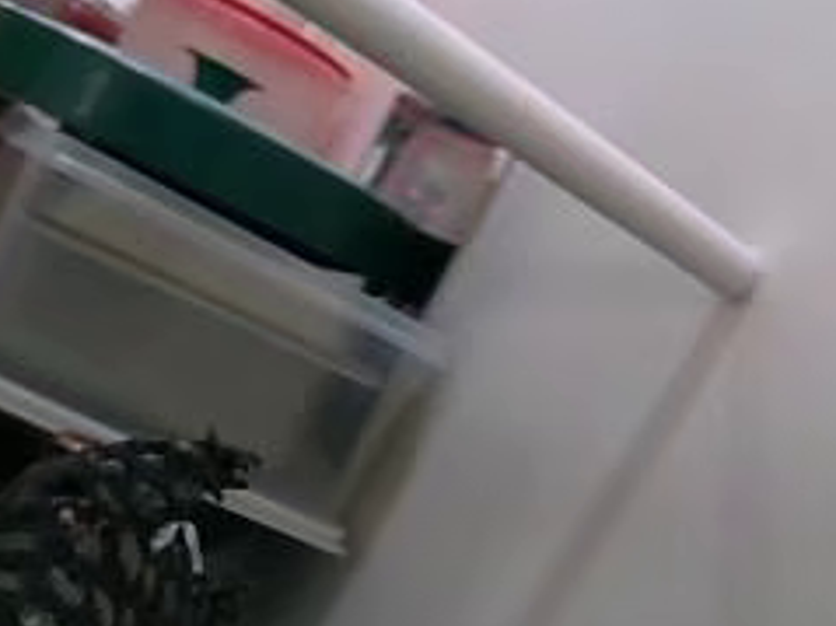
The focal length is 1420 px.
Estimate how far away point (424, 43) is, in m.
0.656
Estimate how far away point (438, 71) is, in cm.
66.1
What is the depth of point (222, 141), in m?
0.862
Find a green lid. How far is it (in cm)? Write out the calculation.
Pixel: (120, 106)
Endpoints: (171, 184), (213, 103)
Span in pixels = sqrt((213 - 171)^2 + (184 - 103)^2) = 91 px
Actual span ≈ 5.5 cm
Distance from the camera = focal length * actual span / span in pixels = 1420 * 5.5 / 91 = 85.8 cm
